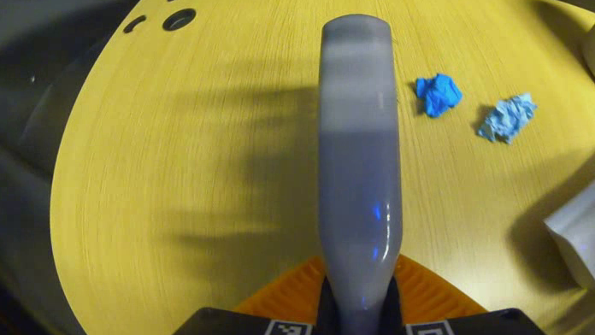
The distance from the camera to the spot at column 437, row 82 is 20.2 centimetres.
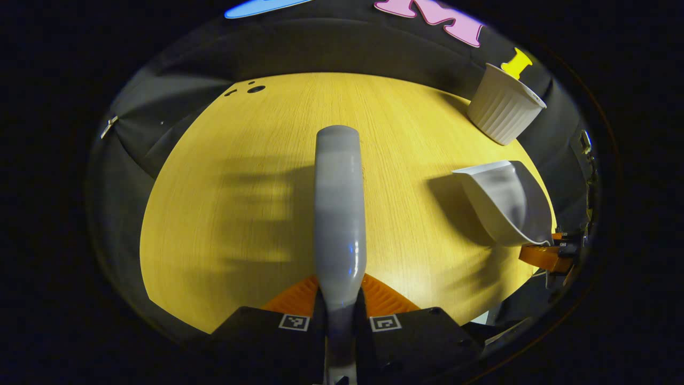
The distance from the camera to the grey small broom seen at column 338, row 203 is 11.0 centimetres.
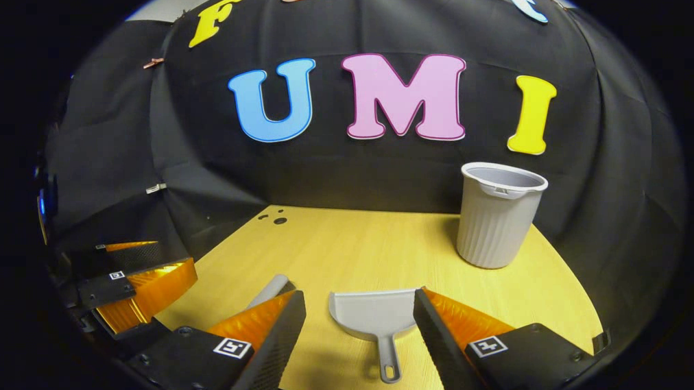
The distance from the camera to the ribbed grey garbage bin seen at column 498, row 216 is 38.8 centimetres.
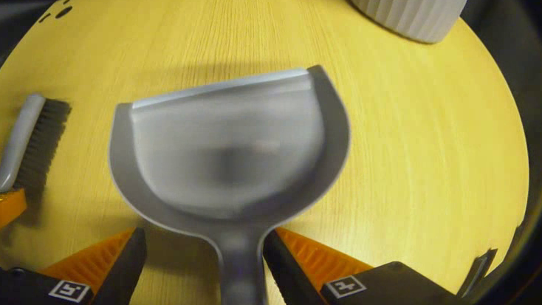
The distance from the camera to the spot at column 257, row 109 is 17.9 centimetres.
